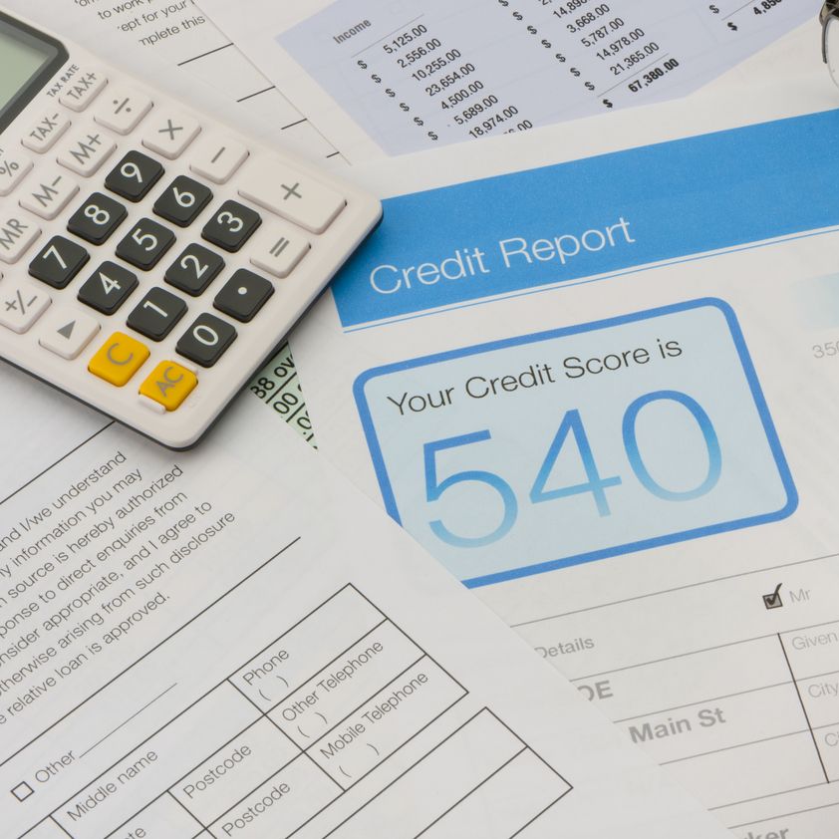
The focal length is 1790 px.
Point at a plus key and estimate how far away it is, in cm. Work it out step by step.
Pixel: (290, 194)
Edges: (242, 171), (336, 215)
Size in pixels = √((336 - 242)² + (215 - 171)²) = 104 px
Physical size ≈ 2.0 cm
Distance from the camera = focal length × physical size / size in pixels = 1790 × 2.0 / 104 = 34.4 cm
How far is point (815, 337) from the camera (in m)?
0.347
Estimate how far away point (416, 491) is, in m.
0.331
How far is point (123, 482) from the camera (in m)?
0.331
